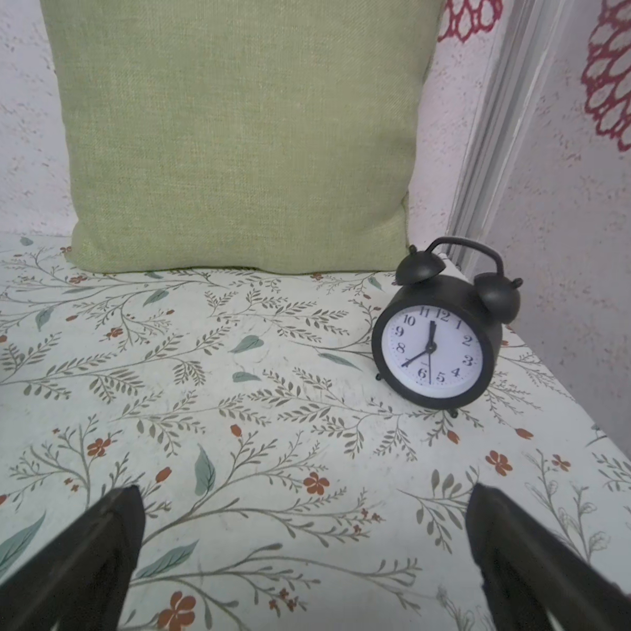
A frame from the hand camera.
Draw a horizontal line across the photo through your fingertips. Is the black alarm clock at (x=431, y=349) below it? no
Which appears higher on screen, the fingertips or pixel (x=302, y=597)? the fingertips
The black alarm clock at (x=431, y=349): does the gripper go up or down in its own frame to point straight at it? down
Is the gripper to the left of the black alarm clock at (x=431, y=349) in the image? yes
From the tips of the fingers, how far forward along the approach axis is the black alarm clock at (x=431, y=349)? ~15.4 centimetres
